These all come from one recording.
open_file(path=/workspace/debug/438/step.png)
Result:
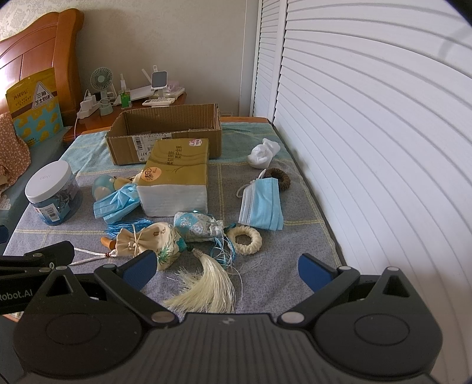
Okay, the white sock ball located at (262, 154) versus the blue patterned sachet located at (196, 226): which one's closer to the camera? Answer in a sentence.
Between the white sock ball located at (262, 154) and the blue patterned sachet located at (196, 226), the one more in the foreground is the blue patterned sachet.
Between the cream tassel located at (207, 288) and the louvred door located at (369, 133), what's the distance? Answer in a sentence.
Taking depth into account, the cream tassel located at (207, 288) and the louvred door located at (369, 133) are 0.260 m apart.
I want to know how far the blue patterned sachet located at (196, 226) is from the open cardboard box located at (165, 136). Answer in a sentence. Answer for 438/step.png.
The distance separating the blue patterned sachet located at (196, 226) and the open cardboard box located at (165, 136) is roughly 0.197 m.
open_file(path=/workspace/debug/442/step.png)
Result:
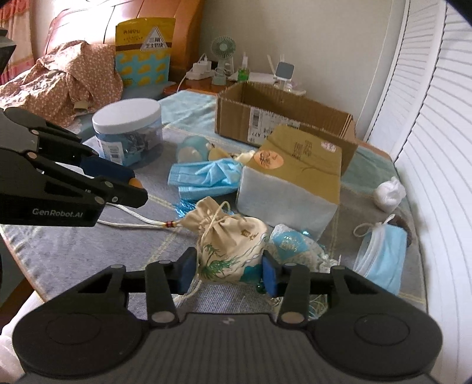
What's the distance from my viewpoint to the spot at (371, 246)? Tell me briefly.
The spot at (371, 246) sits 0.178 m from the camera.
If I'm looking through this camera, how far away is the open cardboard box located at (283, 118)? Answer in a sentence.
From the viewpoint of this photo, the open cardboard box located at (283, 118) is 0.293 m away.
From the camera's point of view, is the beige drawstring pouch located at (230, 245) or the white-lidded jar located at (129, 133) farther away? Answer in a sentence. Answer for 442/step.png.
Of the white-lidded jar located at (129, 133) and the beige drawstring pouch located at (230, 245), the one sitting further away is the white-lidded jar.
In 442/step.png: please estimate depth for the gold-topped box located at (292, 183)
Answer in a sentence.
The gold-topped box located at (292, 183) sits 0.191 m from the camera.
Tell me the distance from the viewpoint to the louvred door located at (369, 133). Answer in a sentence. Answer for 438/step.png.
The scene depth at the louvred door located at (369, 133) is 0.214 m.
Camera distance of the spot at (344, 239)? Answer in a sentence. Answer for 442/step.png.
The distance between the camera and the spot at (344, 239) comes out to 0.227 m.
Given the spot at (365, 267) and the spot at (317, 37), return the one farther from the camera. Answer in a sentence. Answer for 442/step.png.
Between the spot at (365, 267) and the spot at (317, 37), the one lying at greater depth is the spot at (317, 37).
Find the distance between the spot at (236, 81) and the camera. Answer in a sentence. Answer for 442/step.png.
Looking through the camera, the spot at (236, 81) is about 0.855 m away.
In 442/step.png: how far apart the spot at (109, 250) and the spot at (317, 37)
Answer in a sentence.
The direct distance between the spot at (109, 250) and the spot at (317, 37) works out to 1.041 m.
